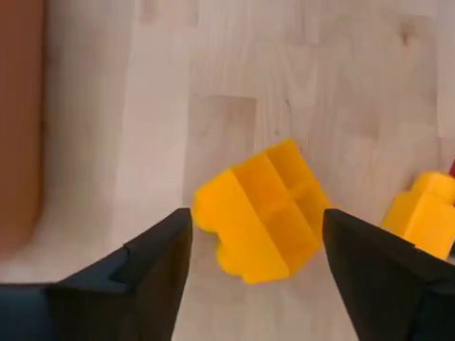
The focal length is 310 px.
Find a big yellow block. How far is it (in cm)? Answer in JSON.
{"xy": [261, 205], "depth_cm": 15.7}
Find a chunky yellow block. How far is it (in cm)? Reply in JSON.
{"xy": [423, 218], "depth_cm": 19.0}
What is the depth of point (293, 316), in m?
0.210
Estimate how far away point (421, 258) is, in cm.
7.0
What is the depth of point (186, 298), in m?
0.206
